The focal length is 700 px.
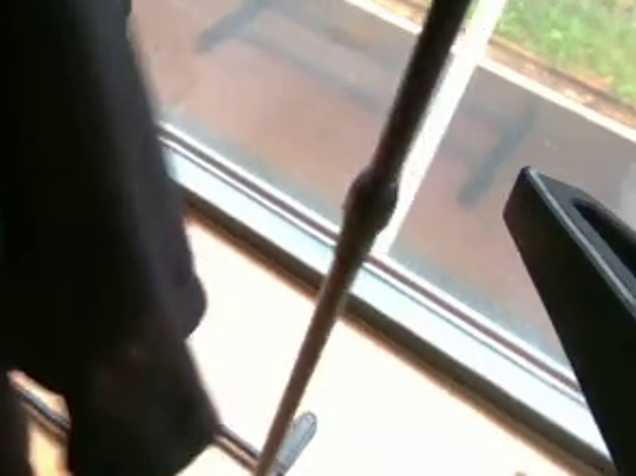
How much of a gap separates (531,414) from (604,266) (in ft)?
3.960

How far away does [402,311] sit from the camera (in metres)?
1.319

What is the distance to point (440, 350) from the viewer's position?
127.1 cm

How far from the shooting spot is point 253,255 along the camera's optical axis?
1.327 m

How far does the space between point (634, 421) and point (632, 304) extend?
20mm

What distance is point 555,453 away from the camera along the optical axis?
1236 mm

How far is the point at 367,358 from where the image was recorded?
4.121ft

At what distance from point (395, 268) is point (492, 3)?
52.2cm

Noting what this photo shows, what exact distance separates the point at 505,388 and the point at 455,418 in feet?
0.329

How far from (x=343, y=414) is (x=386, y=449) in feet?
0.283

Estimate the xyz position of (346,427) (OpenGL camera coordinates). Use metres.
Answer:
(0.041, -0.312, -1.176)

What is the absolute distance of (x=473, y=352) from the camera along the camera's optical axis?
1301 mm

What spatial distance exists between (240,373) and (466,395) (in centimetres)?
39.2

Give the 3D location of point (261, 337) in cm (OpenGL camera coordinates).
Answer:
(-10.2, -17.3, -123.0)

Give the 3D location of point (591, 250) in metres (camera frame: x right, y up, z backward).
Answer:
(0.041, -0.002, -0.114)

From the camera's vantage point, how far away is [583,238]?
0.382ft

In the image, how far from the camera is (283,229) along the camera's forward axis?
4.477 feet

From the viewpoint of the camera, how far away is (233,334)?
1.222 metres
